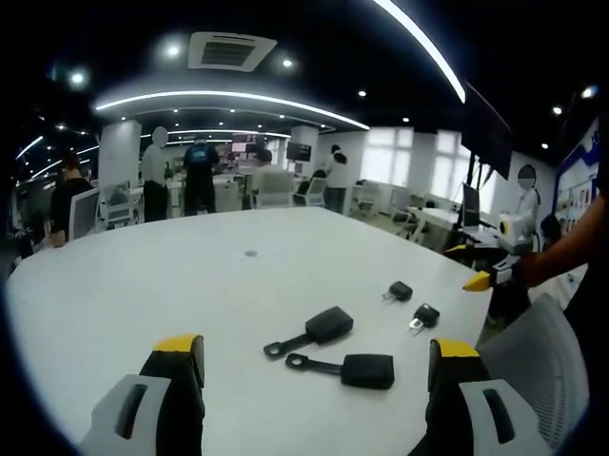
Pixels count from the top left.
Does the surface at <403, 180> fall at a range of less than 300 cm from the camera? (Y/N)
N.

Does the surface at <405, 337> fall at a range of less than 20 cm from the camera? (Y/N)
N.

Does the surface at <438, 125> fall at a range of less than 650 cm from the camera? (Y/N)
Y.

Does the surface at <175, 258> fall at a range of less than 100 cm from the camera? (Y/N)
Y.

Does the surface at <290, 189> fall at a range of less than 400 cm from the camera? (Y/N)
Y.

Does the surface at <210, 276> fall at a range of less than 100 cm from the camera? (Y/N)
Y.

